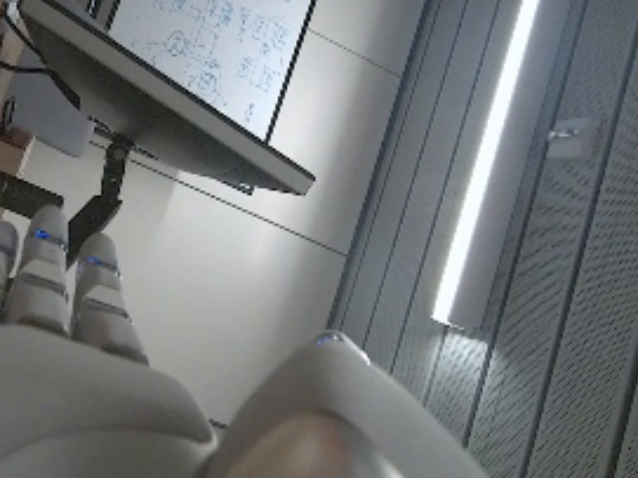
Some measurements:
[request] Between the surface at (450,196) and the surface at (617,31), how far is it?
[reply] approx 67 cm
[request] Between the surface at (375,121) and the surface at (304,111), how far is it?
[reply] approx 36 cm
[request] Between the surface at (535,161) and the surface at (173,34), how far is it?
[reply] approx 131 cm
